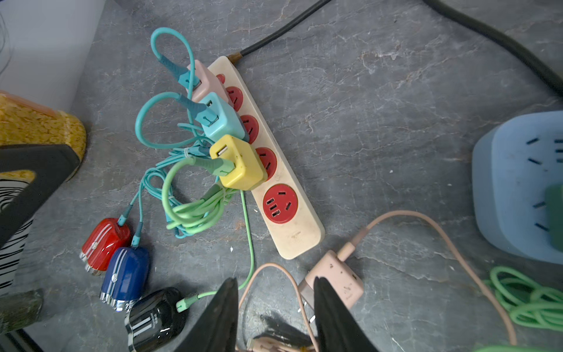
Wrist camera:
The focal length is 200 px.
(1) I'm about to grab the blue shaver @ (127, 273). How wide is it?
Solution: 5.2 centimetres or so.
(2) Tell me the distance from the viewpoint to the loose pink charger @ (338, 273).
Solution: Maybe 17.0 centimetres.
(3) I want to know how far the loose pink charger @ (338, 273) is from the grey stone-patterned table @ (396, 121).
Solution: It comes to 15.0 centimetres.
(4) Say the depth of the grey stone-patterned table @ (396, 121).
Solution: Approximately 20.1 centimetres.
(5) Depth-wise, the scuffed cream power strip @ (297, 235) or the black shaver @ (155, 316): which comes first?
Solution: The scuffed cream power strip is closest.
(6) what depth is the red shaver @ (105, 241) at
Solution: It's roughly 27.6 centimetres from the lens.
